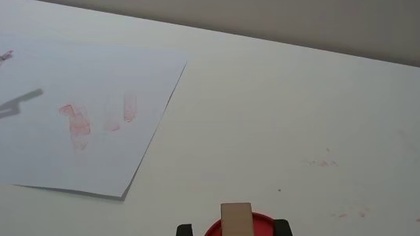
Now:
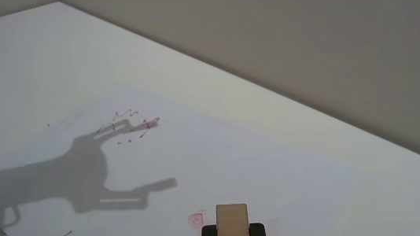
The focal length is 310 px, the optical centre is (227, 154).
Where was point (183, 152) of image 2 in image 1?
[43, 70]
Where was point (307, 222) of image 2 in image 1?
[157, 91]
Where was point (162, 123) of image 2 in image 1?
[16, 54]
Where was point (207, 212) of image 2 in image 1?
[74, 103]
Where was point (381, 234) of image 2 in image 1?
[211, 85]
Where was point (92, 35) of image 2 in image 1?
out of view
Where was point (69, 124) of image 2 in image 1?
out of view
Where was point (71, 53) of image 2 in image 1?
out of view
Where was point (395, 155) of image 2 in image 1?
[219, 38]
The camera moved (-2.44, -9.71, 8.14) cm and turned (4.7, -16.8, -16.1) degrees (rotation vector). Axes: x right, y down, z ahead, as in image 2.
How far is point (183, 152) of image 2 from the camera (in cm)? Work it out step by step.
In image 1: (43, 70)
Lens distortion: small
Corrected for the turn = (43, 70) rotated by (-4.7, 16.8, 16.1) degrees = (174, 74)
Shift in y = 74 - 152 = -78 px
Pixels from centre = 74 - 154 = -80 px
Depth = (focal length * move down - pixels from centre * move ahead) / shift = (310 * (-9.71) - (-80) * 8.14) / (-78) = (-3010.1 - (-651.2)) / (-78) = -2358.9 / (-78) = 30.2 cm
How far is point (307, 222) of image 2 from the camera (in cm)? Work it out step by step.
In image 1: (157, 91)
Lens distortion: small
Corrected for the turn = (157, 91) rotated by (-4.7, 16.8, 16.1) degrees = (264, 114)
Shift in y = 114 - 222 = -108 px
Pixels from centre = 114 - 154 = -40 px
Depth = (focal length * move down - pixels from centre * move ahead) / shift = (310 * (-9.71) - (-40) * 8.14) / (-108) = (-3010.1 - (-325.6)) / (-108) = -2684.5 / (-108) = 24.9 cm
